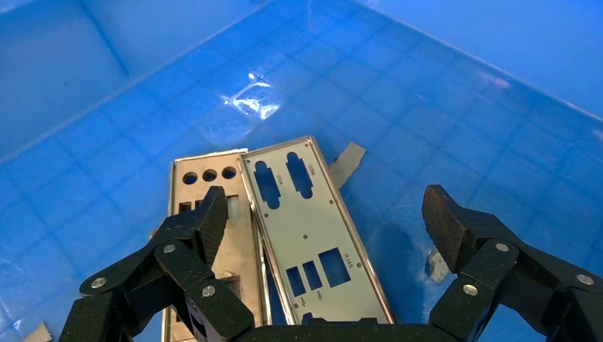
What's the range from the camera to the silver plate seen at (313, 236) (meters)? Return JSON. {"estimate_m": 0.161}
In this picture, how far from the camera is point (167, 192) (meters)? Return JSON. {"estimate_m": 0.178}
Tell me how far it is between point (556, 110) and the silver plate seen at (313, 236). (in meters) Return JSON. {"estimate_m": 0.193}
